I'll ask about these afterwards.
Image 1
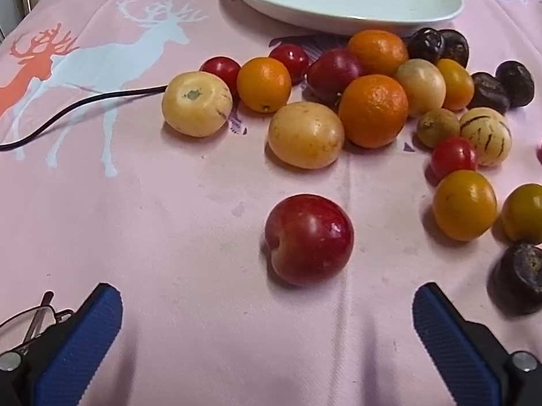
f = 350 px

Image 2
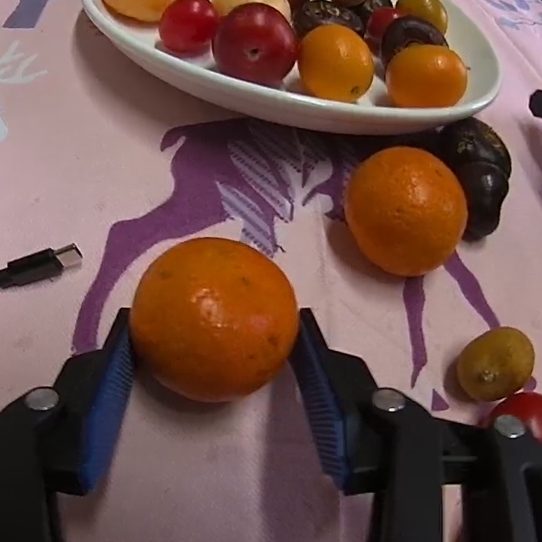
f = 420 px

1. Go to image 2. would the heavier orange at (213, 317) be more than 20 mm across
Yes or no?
Yes
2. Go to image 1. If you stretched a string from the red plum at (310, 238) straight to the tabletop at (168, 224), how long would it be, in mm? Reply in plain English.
Roughly 81 mm in a straight line.
